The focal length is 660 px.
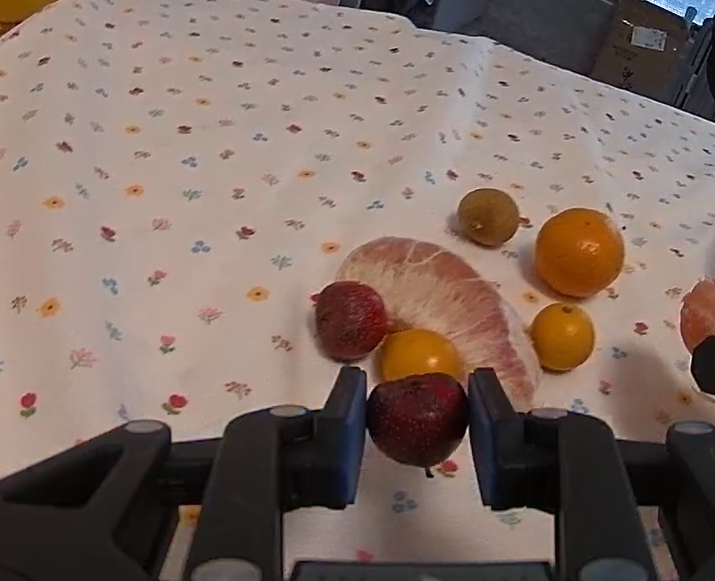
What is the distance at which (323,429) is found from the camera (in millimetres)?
112

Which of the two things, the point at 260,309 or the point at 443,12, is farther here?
the point at 443,12

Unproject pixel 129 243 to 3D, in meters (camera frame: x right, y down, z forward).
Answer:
(-0.089, -0.017, 0.246)

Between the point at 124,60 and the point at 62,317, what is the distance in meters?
0.211

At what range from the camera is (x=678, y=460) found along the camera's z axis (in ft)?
0.283

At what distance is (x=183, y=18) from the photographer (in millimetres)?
413

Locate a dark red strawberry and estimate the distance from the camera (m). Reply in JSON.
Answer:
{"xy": [417, 418], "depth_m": 0.136}

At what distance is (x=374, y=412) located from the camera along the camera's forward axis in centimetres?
14.0

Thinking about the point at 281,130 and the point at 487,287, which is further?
the point at 281,130

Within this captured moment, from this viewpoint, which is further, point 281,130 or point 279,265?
point 281,130

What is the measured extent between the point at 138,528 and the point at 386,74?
0.379 m

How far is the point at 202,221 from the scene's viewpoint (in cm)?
26.5

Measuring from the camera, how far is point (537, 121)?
16.14 inches

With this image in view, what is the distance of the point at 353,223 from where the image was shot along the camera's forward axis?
285 millimetres

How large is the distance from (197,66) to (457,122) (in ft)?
0.515

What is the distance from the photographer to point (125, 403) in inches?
7.48

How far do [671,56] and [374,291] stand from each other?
2407mm

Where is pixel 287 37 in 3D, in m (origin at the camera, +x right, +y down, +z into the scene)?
(-0.050, -0.171, 0.426)
